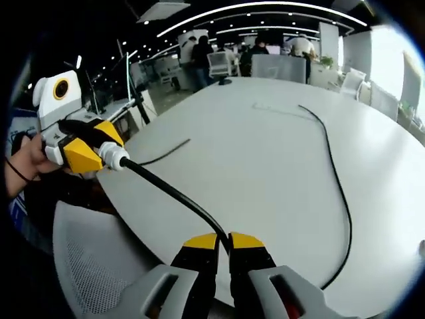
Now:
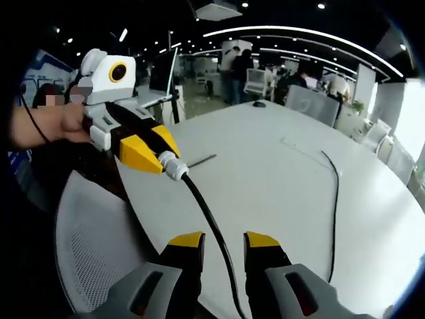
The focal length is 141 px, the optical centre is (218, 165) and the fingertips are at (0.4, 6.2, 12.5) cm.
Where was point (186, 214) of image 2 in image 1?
[171, 208]
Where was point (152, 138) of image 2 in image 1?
[93, 135]
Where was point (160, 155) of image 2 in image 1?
[99, 149]
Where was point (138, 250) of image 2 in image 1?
[139, 260]
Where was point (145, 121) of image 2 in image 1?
[90, 124]
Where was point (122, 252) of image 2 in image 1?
[124, 266]
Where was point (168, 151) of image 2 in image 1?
[107, 141]
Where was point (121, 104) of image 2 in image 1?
[71, 117]
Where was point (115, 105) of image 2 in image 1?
[65, 120]
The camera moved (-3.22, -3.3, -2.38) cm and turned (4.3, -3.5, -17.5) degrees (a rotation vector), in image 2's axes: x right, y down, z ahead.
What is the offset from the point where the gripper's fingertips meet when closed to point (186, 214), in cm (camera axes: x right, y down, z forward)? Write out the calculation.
Match in image 1: (171, 208)
Lens distortion: small
Corrected for the turn = (171, 208) rotated by (-4.3, 3.5, 17.5) degrees = (167, 204)
Shift in x = 167 - 186 = -19 px
Pixels from centre = 167 - 218 = -51 px
Depth = (focal length * move right - pixels from centre * move ahead) / shift = (141 * (-3.22) - (-51) * (-2.38)) / (-19) = (-454.02 - 121.38) / (-19) = -575.4 / (-19) = 30.3 cm
Right of the camera ~ -7.5 cm
Down from the camera ~ 11.3 cm
From the fingertips = (right, down, depth) - fingertips = (-7.5, 11.3, 30.3) - (0.4, 6.2, 12.5) = (-7.9, 5.1, 17.8) cm
Would closing now pinch that exact spot? no
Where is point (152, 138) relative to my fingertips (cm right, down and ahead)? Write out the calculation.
Match in image 1: (93, 135)
Lens distortion: too large to triangulate
Depth by eye ~ 14.4 cm
Right of the camera ~ -7.5 cm
Down from the camera ~ -3.0 cm
From the fingertips = (right, down, depth) - fingertips = (-7.5, -3.0, 14.4) - (0.4, 6.2, 12.5) = (-7.9, -9.2, 1.9) cm
Would closing now pinch that exact spot? no
